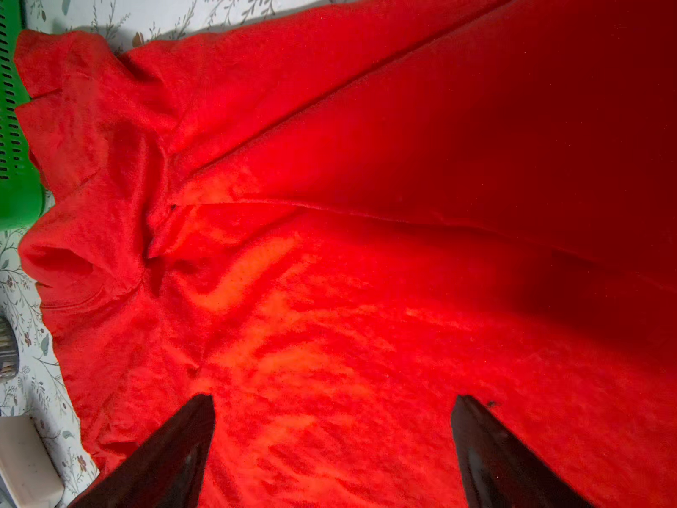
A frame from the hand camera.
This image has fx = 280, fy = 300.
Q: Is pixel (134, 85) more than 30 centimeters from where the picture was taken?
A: no
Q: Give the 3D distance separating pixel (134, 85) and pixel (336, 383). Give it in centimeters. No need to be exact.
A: around 23 centimeters
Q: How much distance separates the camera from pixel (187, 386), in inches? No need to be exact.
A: around 8 inches
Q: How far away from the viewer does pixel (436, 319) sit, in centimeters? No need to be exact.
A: around 14 centimeters
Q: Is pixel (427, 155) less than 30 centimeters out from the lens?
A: yes
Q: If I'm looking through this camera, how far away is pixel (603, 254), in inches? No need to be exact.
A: around 4 inches
